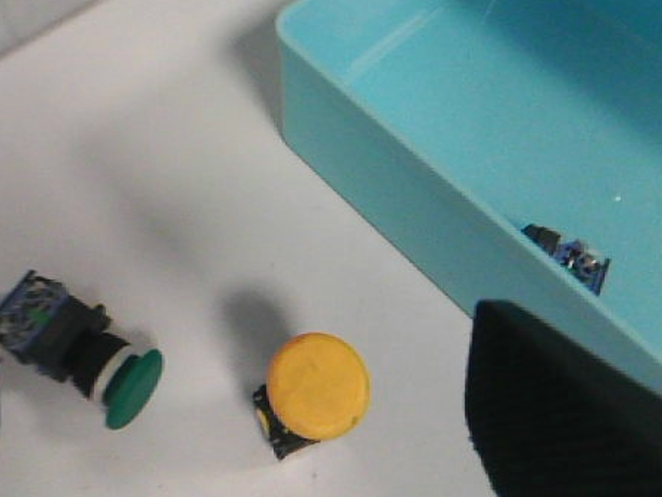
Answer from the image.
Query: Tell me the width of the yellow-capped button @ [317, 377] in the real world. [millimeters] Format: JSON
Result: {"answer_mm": 39}
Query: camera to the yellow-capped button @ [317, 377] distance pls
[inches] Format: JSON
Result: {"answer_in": 10.8}
